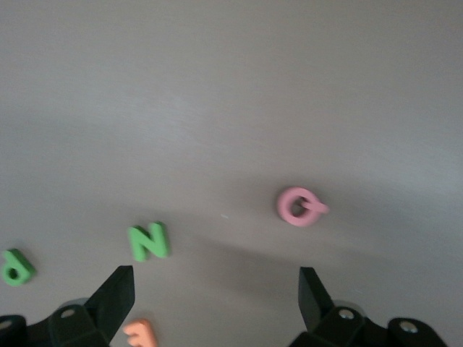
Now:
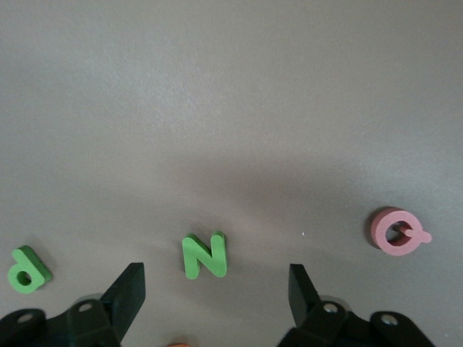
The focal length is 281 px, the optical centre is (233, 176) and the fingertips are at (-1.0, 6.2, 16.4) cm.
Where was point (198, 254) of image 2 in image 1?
[143, 241]
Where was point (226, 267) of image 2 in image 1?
[166, 249]
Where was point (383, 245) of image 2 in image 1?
[288, 218]
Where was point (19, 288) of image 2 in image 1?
[9, 282]
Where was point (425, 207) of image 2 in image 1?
[318, 183]
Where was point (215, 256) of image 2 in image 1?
[156, 241]
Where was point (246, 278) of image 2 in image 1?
[184, 257]
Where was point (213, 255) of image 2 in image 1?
[155, 240]
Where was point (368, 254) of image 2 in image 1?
[279, 227]
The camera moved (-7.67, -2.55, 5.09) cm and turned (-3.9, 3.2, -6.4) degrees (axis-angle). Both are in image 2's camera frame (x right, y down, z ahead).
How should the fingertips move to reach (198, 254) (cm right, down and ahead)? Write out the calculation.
Match in image 1: (143, 241)
Lens distortion: small
With the camera's turn undone = (143, 241) rotated by (3.9, -3.2, 6.4) degrees = (121, 211)
Shift in x = 121 - 198 = -77 px
Pixels from centre = 121 - 233 = -112 px
Depth = (focal length * move right - pixels from centre * move ahead) / shift = (281 * (-7.67) - (-112) * 5.09) / (-77) = (-2155.27 - (-570.08)) / (-77) = -1585.19 / (-77) = 20.6 cm
Right of the camera = (x - centre x) * depth / focal length = (198 - 233) * 20.6 / 281 = -2.6 cm
Down from the camera = (y - centre y) * depth / focal length = (254 - 176) * 20.6 / 281 = 5.7 cm
Offset = (right, down, depth) - fingertips = (-2.6, 5.7, 20.6) - (-1.0, 6.2, 16.4) = (-1.6, -0.5, 4.2) cm
Between the fingers? no
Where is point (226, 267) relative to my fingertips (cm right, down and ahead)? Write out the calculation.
Match in image 1: (166, 249)
Lens distortion: small
With the camera's turn undone = (166, 249) rotated by (3.9, -3.2, 6.4) degrees = (144, 221)
Shift in x = 144 - 226 = -82 px
Pixels from centre = 144 - 233 = -89 px
Depth = (focal length * move right - pixels from centre * move ahead) / shift = (281 * (-7.67) - (-89) * 5.09) / (-82) = (-2155.27 - (-453.01)) / (-82) = -1702.26 / (-82) = 20.8 cm
Right of the camera = (x - centre x) * depth / focal length = (226 - 233) * 20.8 / 281 = -0.5 cm
Down from the camera = (y - centre y) * depth / focal length = (267 - 176) * 20.8 / 281 = 6.7 cm
Offset = (right, down, depth) - fingertips = (-0.5, 6.7, 20.8) - (-1.0, 6.2, 16.4) = (0.5, 0.5, 4.4) cm
Between the fingers? no
